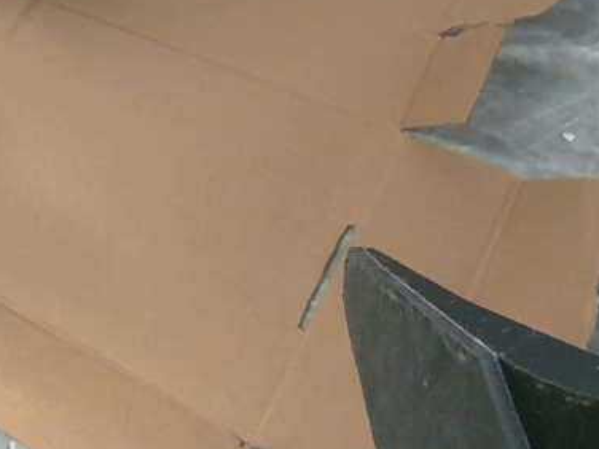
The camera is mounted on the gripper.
Point (187, 327) is at a depth of 0.352m.
From the lens, point (29, 132) is about 0.397m away.
Point (564, 105) and point (125, 379) are 0.270m apart.
